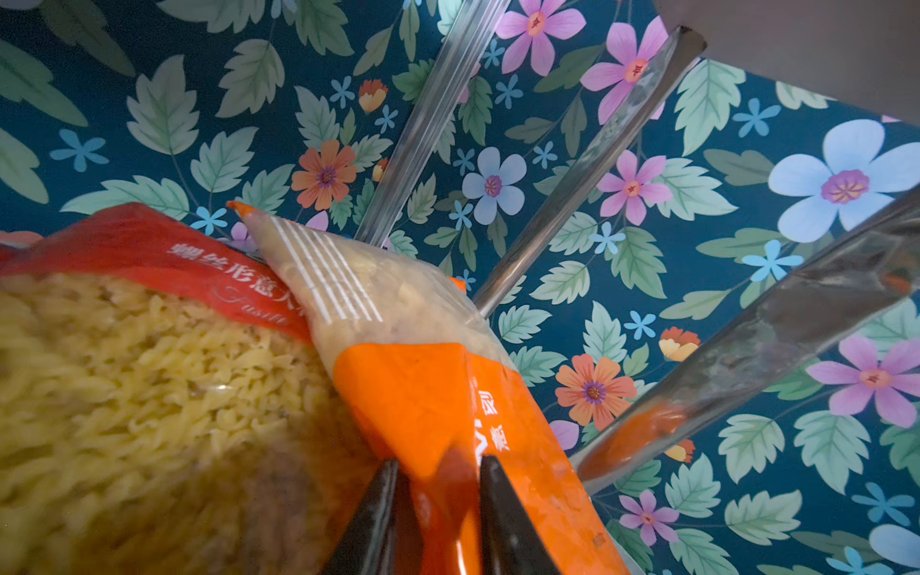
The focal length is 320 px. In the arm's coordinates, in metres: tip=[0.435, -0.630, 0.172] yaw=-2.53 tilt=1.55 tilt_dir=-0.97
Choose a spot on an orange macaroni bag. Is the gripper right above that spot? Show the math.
Orange macaroni bag: at (429, 384)
Going straight down, the gripper lands at: (439, 476)
Offset right in the picture ~ -0.007 m
Offset up in the picture ~ 0.026 m
Picture right, in the arm's axes = (cos(yaw), sin(yaw)) = (cos(-2.53), sin(-2.53)) = (-0.819, -0.574)
Picture up, in the arm's axes = (-sin(yaw), cos(yaw)) = (0.574, -0.819)
Move = offset right * picture right + offset up * picture up = -0.007 * (-0.819, -0.574) + 0.026 * (0.574, -0.819) = (0.021, -0.017) m
New position = tip + move = (0.435, -0.630) + (0.021, -0.017) = (0.456, -0.647) m
Distance to move = sqrt(0.021**2 + (-0.017)**2) = 0.027 m
Lined up (within 0.02 m)? 0.027 >= 0.02, so no
